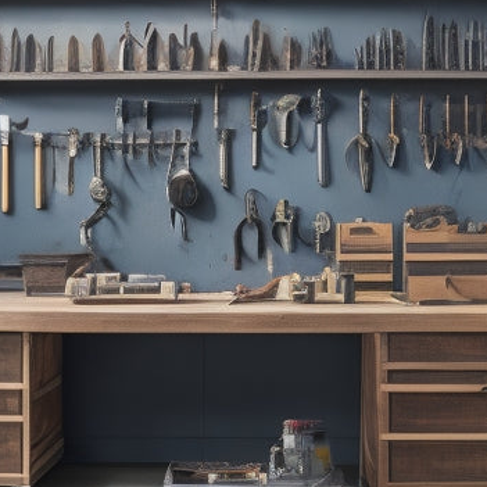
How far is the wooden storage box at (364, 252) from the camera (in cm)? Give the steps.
Edges: (364, 221), (364, 292)
Real size ≈ 32.8 cm
Size in pixels = 292 - 221 = 71 px
Focal length ≈ 1100 px
Depth = focal length · real size / size in pixels = 1100 · 32.8 / 71 = 508.2 cm
